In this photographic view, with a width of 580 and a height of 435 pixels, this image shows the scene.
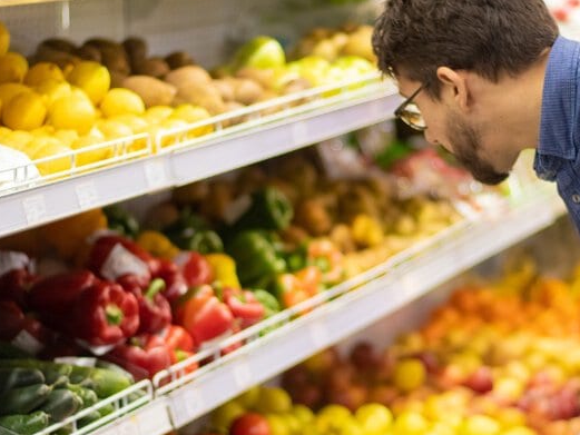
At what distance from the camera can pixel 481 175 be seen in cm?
214

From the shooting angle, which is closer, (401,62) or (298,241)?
(401,62)

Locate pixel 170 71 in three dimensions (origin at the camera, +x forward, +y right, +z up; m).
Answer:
(3.76, -0.28, 0.34)

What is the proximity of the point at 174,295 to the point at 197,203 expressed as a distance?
2.74 feet

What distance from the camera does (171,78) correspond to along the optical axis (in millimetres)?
3680

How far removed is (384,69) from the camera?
2.12 meters

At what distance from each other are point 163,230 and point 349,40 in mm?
827

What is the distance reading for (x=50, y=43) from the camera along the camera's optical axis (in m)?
3.54

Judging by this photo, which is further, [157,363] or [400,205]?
[400,205]

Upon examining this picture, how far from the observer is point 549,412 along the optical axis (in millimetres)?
4663

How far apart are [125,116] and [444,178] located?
2.11 m

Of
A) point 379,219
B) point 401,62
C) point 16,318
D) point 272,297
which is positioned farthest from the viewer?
point 379,219

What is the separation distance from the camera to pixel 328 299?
4.07m

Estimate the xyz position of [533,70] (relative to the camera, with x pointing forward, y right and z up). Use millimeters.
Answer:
(2038, 314, 189)

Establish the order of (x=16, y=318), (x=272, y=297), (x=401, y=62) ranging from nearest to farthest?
(x=401, y=62)
(x=16, y=318)
(x=272, y=297)

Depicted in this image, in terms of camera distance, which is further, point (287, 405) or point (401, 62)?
point (287, 405)

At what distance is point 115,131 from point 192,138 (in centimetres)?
24

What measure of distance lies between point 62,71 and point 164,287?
0.52m

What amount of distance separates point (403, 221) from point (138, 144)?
5.66ft

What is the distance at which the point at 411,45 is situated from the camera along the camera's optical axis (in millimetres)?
2050

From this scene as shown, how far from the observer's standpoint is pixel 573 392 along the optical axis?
4.79 meters

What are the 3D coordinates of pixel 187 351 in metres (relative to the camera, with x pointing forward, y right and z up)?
(3.34, -0.21, -0.28)

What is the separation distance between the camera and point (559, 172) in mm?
2078
